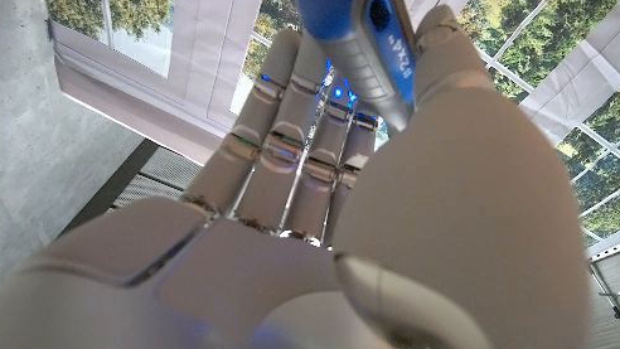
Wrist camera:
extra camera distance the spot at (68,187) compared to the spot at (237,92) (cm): 47.4
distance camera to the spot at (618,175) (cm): 62.6
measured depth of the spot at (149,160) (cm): 154.9
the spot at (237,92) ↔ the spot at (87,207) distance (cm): 105.5
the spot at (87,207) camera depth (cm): 132.5
